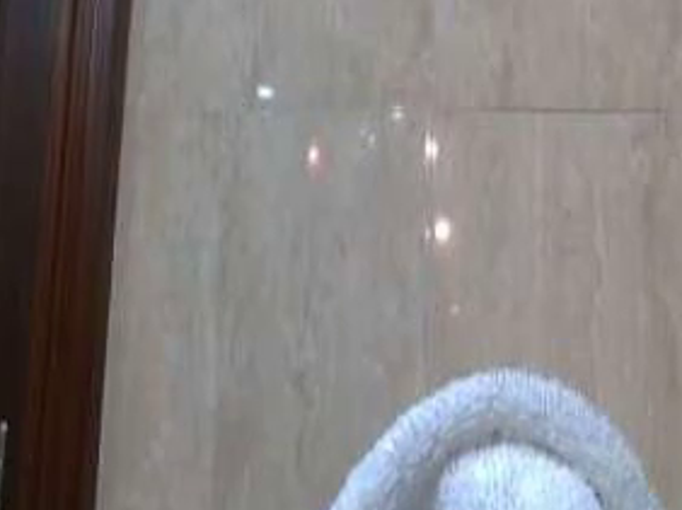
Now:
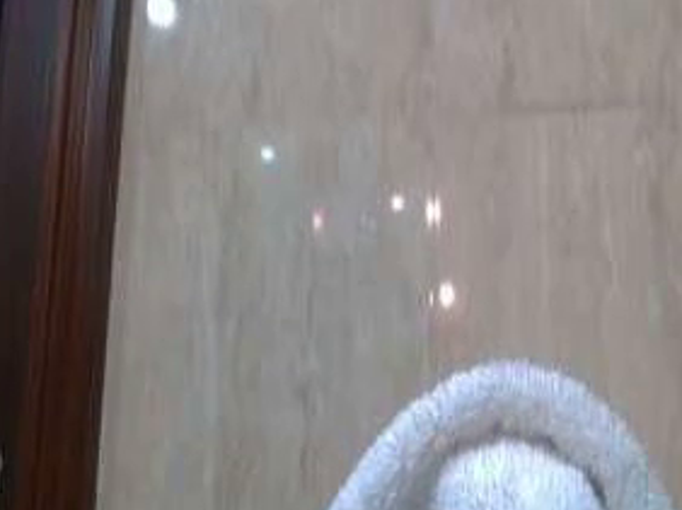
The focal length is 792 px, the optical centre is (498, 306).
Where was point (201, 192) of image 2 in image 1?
[202, 177]
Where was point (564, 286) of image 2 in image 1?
[557, 287]
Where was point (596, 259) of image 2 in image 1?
[588, 262]
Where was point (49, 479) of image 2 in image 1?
[53, 457]
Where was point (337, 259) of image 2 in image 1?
[335, 251]
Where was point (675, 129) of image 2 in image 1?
[670, 135]
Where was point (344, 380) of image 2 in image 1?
[340, 371]
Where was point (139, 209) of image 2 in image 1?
[140, 191]
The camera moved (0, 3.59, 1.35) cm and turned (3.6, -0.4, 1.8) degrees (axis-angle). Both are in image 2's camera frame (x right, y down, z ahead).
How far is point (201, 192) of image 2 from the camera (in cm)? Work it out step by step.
In image 1: (202, 177)
Lens distortion: small, but non-square pixels can throw off triangulation
Estimated depth: about 60.4 cm
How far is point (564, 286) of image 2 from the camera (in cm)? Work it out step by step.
In image 1: (557, 287)
Lens distortion: small
With the camera's turn undone = (557, 287) rotated by (-3.6, 0.4, -1.8) degrees = (563, 335)
Shift in y = 335 - 286 = 49 px
Pixels from centre = 335 - 306 = 29 px
Depth = (focal length * move down - pixels from centre * move ahead) / shift = (792 * 3.59 - 29 * 1.35) / 49 = (2843.28 - 39.15) / 49 = 2804.13 / 49 = 57.2 cm
